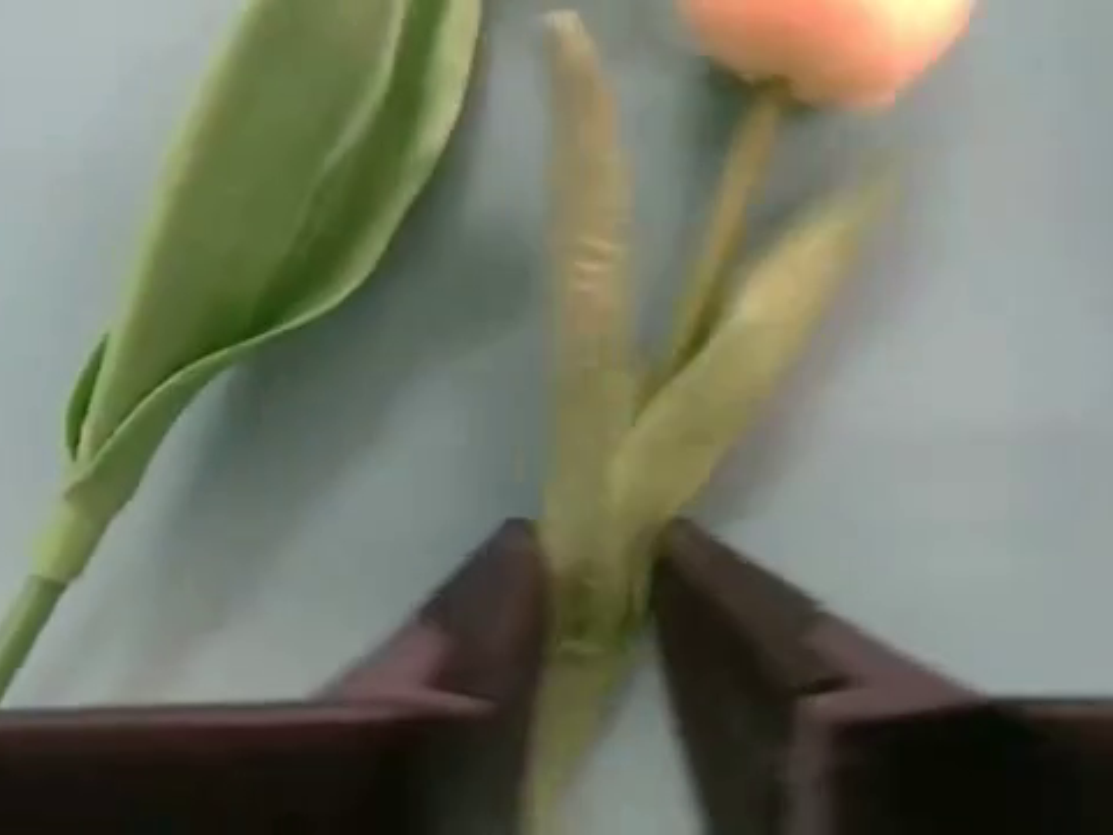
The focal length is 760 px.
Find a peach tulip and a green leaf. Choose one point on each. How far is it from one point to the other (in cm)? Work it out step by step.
Peach tulip: pixel (845, 47), depth ≈ 8.8 cm
Green leaf: pixel (321, 128), depth ≈ 9.5 cm
Offset in the image plane ≈ 6.4 cm
Depth offset = 9.5 - 8.8 = 0.7 cm
Straight-line distance = √(offset in the image plane² + depth offset²) = √(6.4² + 0.7²) = 6.4 cm
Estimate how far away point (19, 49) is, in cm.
9.9
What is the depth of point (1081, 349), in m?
0.109
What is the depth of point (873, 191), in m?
0.101
